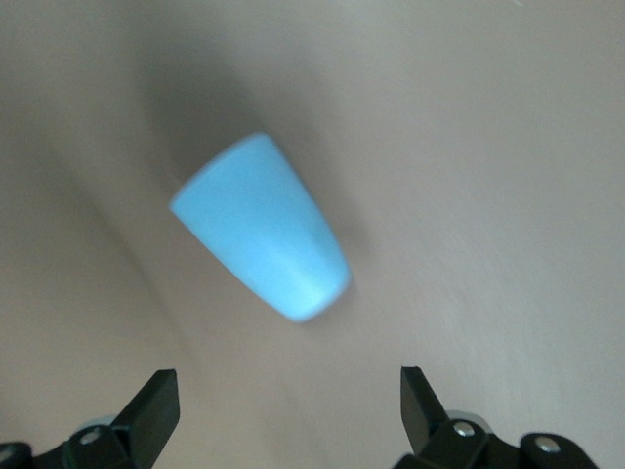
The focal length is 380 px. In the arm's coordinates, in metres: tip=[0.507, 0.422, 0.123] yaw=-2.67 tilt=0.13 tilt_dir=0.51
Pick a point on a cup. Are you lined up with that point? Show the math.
Cup: pixel (261, 227)
Where the gripper would land: (313, 315)
Offset right in the picture ≈ -0.024 m
Offset up in the picture ≈ 0.058 m
Picture right, in the arm's axes = (cos(yaw), sin(yaw)) = (cos(-2.67), sin(-2.67)) = (-0.891, -0.454)
Picture up, in the arm's axes = (-sin(yaw), cos(yaw)) = (0.454, -0.891)
Move = offset right · picture right + offset up · picture up = -0.024 · (-0.891, -0.454) + 0.058 · (0.454, -0.891) = (0.048, -0.041) m
Target = tip + move = (0.507, 0.422) + (0.048, -0.041) = (0.555, 0.381) m
Distance to move = √(0.048² + (-0.041)²) = 0.063 m
Lined up (within 0.02 m)? 0.063 ≥ 0.02, so no
